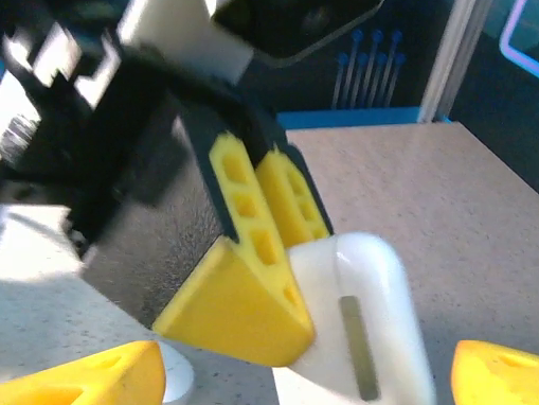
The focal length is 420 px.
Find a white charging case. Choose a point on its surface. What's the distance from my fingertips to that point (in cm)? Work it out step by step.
Where the fingertips would meet: pixel (308, 363), depth ~ 9.3 cm
White charging case: pixel (341, 403), depth ~ 10.8 cm
Forward = object depth - fingertip depth = 10.8 - 9.3 = 1.5 cm
Right of the fingertips ~ 0.9 cm
Down from the fingertips ~ 1.6 cm
Distance = sqrt(forward**2 + right**2 + down**2) = sqrt(1.5**2 + 0.9**2 + 1.6**2) = 2.4 cm
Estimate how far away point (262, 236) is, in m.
0.113
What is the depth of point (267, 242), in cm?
11.3
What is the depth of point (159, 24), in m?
0.123
